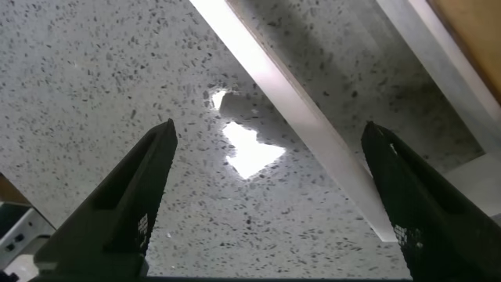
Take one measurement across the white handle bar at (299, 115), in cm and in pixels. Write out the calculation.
Actual size ≈ 1.4 cm
Endpoints: (289, 124), (314, 103)
Size in the image = sqrt((314 - 289)^2 + (124 - 103)^2) = 33 px
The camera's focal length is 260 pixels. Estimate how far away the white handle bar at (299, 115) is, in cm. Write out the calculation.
Distance from the camera = focal length * actual size / size in the image = 260 * 1.4 / 33 = 11.0 cm
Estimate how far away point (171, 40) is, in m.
0.15
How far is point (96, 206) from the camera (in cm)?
7.8
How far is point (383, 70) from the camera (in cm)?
12.5
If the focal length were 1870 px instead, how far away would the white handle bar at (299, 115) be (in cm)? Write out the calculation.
Distance from the camera = focal length * actual size / size in the image = 1870 * 1.4 / 33 = 79.3 cm
